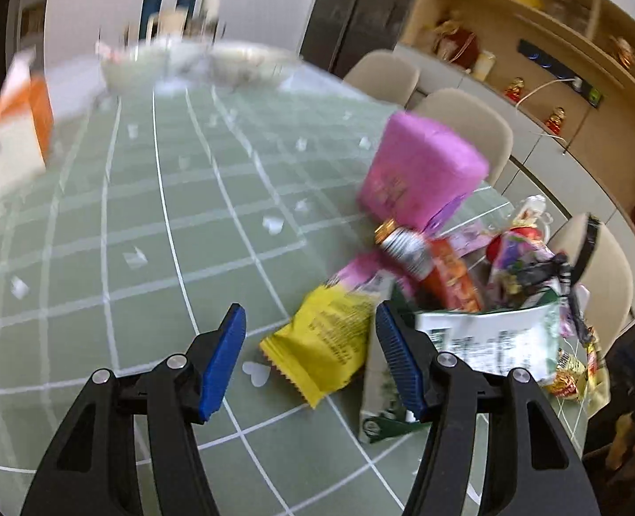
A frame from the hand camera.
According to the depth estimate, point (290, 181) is 9.4 inches from the camera.
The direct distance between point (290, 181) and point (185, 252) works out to 4.6 inches.
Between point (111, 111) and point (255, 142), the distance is 8.7 inches.
